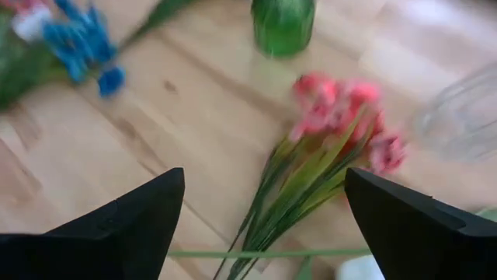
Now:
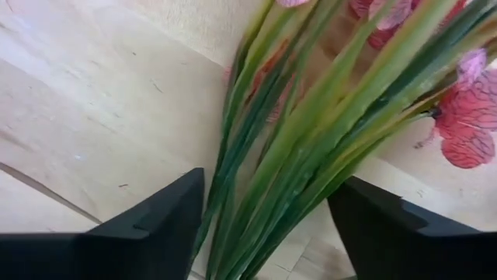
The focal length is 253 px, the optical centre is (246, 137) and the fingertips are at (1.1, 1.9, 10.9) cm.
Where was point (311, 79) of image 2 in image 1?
[300, 163]
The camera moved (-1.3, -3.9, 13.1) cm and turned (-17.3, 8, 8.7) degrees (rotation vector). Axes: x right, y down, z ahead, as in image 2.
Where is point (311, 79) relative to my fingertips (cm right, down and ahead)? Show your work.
Match in image 1: (300, 163)
Lens distortion: small
With the camera's turn undone = (300, 163) rotated by (17.3, -8, -8.7) degrees = (262, 80)
Shift in x = 262 - 311 = -49 px
Pixels from centre = 262 - 246 = 16 px
Depth = (focal length × move right - pixels from centre × move ahead) / shift = (253 × (-1.3) - 16 × 13.1) / (-49) = (-328.9 - 209.6) / (-49) = -538.5 / (-49) = 11.0 cm
Right of the camera = (x - centre x) × depth / focal length = (311 - 246) × 11.0 / 253 = 2.8 cm
Down from the camera = (y - centre y) × depth / focal length = (79 - 137) × 11.0 / 253 = -2.5 cm
From the fingertips = (right, down, depth) - fingertips = (2.8, -2.5, 11.0) - (1.1, 1.9, 10.9) = (1.7, -4.4, 0.1) cm
Between the fingers? no
